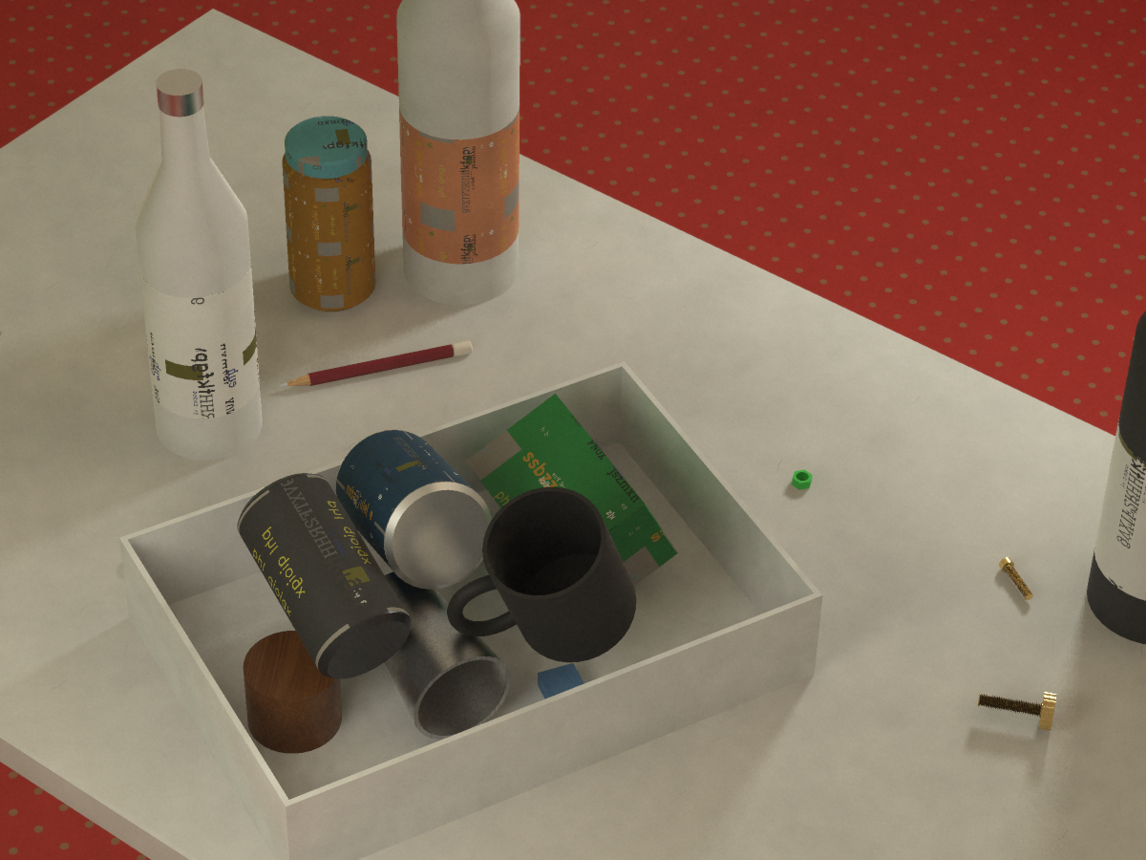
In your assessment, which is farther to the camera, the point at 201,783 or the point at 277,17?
the point at 277,17

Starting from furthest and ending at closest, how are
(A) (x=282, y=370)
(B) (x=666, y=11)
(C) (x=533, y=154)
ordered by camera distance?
(B) (x=666, y=11) > (C) (x=533, y=154) > (A) (x=282, y=370)

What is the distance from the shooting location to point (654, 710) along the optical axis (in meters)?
1.903

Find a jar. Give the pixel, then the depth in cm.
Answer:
[328,213], 216.4 cm

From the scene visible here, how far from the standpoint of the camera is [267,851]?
6.062 ft

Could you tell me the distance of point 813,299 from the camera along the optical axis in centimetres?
225.5

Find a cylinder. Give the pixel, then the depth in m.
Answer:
(289, 696), 1.873 m

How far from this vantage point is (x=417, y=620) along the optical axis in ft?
6.250

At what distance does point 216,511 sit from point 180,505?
11.4 cm

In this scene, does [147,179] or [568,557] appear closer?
[568,557]

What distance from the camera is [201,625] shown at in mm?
1987

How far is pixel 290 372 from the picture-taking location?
2183 millimetres

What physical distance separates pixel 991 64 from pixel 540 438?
1719mm

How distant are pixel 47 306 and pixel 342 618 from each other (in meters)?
0.511

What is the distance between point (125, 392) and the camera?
2.163 metres

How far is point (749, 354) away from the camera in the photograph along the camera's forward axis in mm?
2206

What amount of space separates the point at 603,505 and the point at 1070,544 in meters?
0.342

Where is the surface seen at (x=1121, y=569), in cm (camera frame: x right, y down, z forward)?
(36.3, 9.3, 196.4)

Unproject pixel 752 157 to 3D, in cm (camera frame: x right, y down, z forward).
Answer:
(20.7, -31.6, 344.0)
